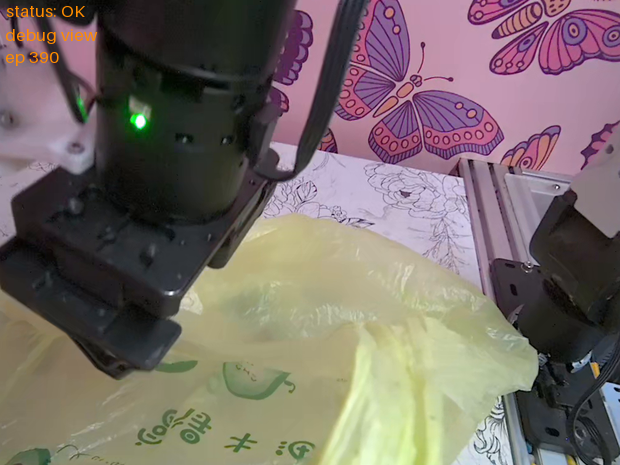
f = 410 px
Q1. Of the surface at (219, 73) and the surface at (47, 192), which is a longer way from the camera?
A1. The surface at (47, 192)

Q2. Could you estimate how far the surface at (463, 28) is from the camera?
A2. 53.5 cm

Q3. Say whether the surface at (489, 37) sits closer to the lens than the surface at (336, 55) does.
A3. Nope

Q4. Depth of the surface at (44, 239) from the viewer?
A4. 14.1 cm

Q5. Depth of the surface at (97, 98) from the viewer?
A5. 13.3 cm

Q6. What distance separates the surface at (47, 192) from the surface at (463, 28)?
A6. 52.8 cm

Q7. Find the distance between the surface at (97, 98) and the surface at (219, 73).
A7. 4.4 cm

